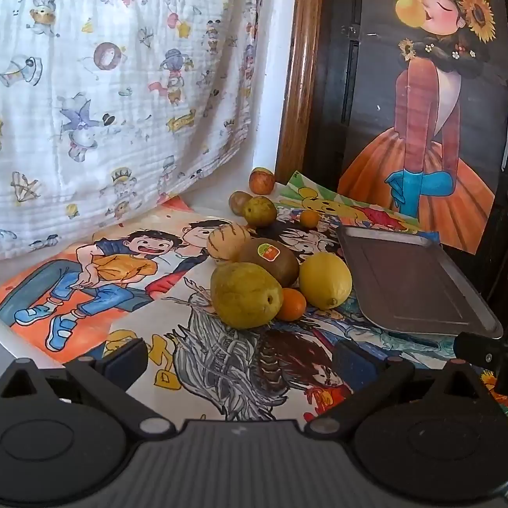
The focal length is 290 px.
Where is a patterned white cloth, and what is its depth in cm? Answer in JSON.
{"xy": [81, 117], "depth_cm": 23.2}
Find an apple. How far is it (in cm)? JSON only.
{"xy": [262, 182], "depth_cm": 66.9}
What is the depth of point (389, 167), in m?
0.83
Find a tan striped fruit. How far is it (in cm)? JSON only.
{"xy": [227, 242], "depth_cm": 31.1}
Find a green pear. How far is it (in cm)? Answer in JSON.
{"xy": [246, 295], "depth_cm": 21.5}
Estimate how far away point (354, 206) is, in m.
0.69
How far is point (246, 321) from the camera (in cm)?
21.9
